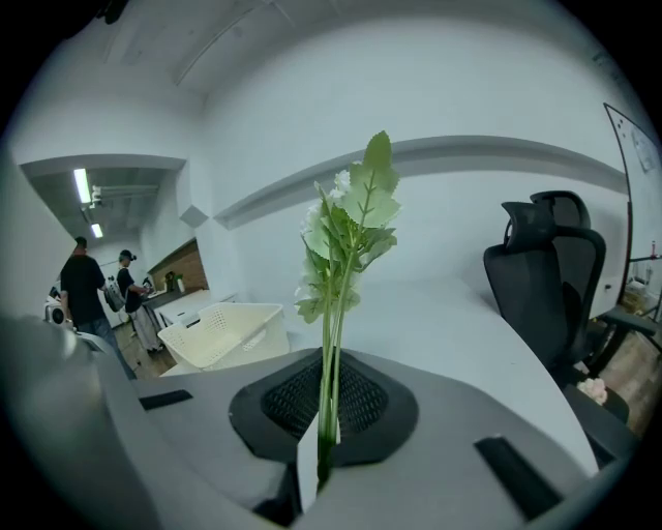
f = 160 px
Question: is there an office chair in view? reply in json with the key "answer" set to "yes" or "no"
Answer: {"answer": "yes"}

Question: How much distance separates the camera from point 252,267?
Answer: About 54.4 inches.

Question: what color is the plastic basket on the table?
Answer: cream or off-white

Question: What's the distance from my viewpoint to the spot at 343,222?
Answer: I'd say 4.6 inches.

Question: Compared with point 298,127, is point 277,222 farther from the camera?
Answer: Yes

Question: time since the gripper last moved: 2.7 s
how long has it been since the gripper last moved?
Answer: 2.7 s

Question: In terms of depth, which comes first from the camera: point 429,188 or point 186,265?
Answer: Pretty sure it's point 429,188.

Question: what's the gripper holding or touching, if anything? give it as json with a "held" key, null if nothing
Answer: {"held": "flowers with green stems and leaves"}

